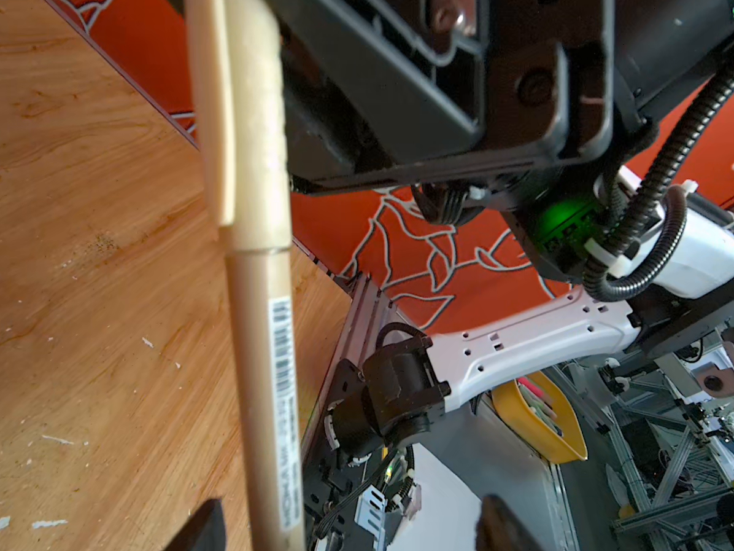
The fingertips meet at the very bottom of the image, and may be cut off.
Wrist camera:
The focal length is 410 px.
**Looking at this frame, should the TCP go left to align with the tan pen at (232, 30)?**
yes

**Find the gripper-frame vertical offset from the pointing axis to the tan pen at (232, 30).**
up by 3.6 inches

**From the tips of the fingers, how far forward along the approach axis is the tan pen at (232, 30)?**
0.5 inches

